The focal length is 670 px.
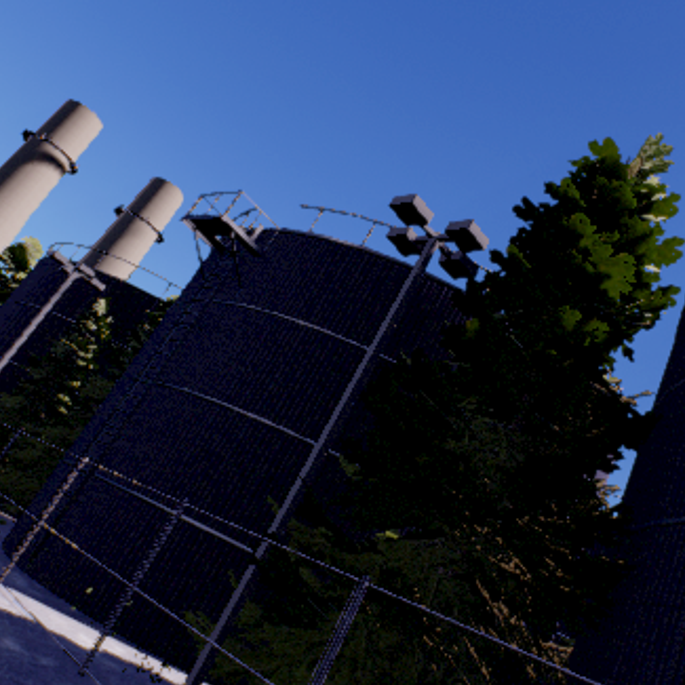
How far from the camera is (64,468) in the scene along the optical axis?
2246cm

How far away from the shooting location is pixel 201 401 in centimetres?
2019

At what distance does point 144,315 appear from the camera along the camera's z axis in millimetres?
37166

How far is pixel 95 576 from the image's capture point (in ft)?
60.4

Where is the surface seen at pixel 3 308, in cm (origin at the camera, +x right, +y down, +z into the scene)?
(-1835, -196, 4039)

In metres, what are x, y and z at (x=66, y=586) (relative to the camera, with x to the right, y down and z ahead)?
(-6.87, 6.20, 18.63)

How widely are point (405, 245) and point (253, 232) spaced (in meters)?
10.2

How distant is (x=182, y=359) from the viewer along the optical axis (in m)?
21.7

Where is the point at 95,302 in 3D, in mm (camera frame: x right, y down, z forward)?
(-11766, -2035, 35098)

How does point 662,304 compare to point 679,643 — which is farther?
point 662,304

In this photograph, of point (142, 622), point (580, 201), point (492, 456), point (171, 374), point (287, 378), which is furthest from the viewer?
point (171, 374)

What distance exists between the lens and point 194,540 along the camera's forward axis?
18.0 m

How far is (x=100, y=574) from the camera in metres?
18.4

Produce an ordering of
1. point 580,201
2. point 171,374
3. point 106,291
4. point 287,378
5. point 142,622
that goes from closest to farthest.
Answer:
point 580,201
point 142,622
point 287,378
point 171,374
point 106,291

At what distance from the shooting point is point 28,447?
102 feet

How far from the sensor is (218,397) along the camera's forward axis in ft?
65.6

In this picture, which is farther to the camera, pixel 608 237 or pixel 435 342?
pixel 435 342

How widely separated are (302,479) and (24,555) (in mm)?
11958

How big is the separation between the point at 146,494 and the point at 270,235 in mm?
9098

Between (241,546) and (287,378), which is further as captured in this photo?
(287,378)

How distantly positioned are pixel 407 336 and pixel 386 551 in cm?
802

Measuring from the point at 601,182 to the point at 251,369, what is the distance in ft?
36.0

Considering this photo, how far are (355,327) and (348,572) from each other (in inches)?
414
